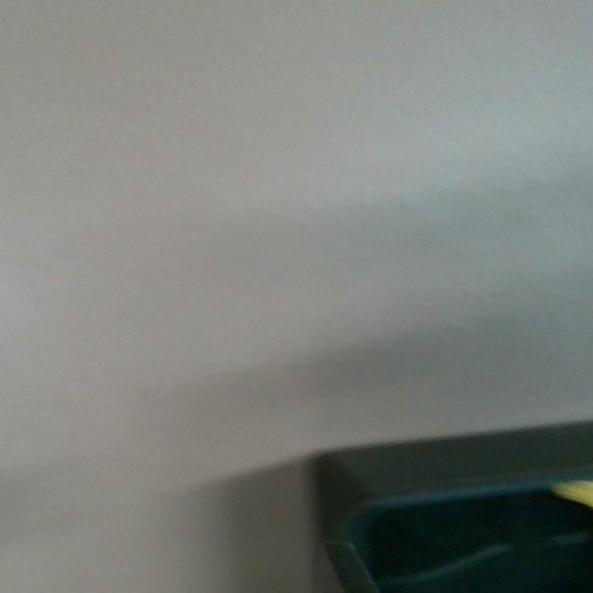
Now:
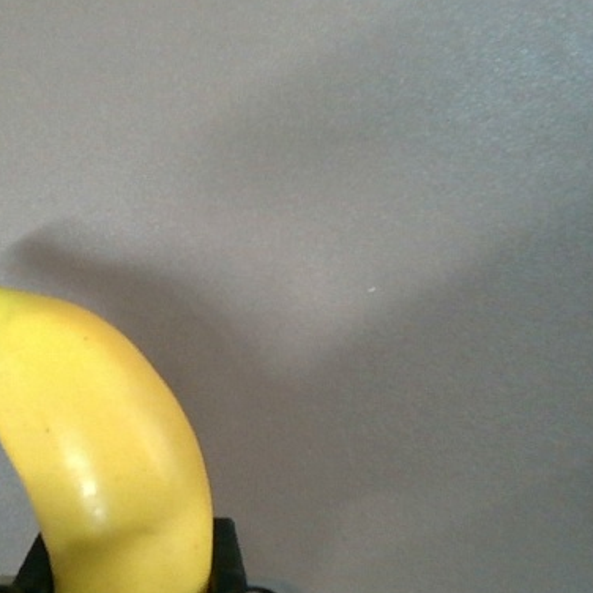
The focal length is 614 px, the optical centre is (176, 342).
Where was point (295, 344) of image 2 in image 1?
[33, 398]
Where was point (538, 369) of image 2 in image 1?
[146, 439]
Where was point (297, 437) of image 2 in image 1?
[23, 445]
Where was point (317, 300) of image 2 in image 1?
[49, 379]
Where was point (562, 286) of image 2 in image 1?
[164, 402]
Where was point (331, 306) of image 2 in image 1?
[55, 384]
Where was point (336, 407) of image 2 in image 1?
[46, 434]
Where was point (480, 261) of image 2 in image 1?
[130, 380]
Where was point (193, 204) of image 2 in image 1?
out of view
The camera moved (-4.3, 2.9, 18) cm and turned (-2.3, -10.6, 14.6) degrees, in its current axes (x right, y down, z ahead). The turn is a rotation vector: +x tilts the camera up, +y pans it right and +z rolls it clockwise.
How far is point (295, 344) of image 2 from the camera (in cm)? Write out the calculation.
In image 1: (33, 398)
Lens distortion: small
Corrected for the turn = (33, 398) rotated by (2.3, 10.6, -14.6) degrees = (163, 392)
Disparity in x = 163 − 295 = -132 px
Pixels from centre = 163 − 176 = -13 px
Depth = (focal length × move right − pixels from centre × move ahead) ÷ disparity = (614 × (-4.3) − (-13) × 18) ÷ (-132) = (-2640.2 − (-234)) ÷ (-132) = -2406.2 ÷ (-132) = 18.2 cm
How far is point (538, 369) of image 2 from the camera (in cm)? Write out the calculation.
In image 1: (146, 439)
Lens distortion: small
Corrected for the turn = (146, 439) rotated by (2.3, 10.6, -14.6) degrees = (281, 405)
Disparity in x = 281 − 538 = -257 px
Pixels from centre = 281 − 176 = 105 px
Depth = (focal length × move right − pixels from centre × move ahead) ÷ disparity = (614 × (-4.3) − 105 × 18) ÷ (-257) = (-2640.2 − 1890) ÷ (-257) = -4530.2 ÷ (-257) = 17.6 cm
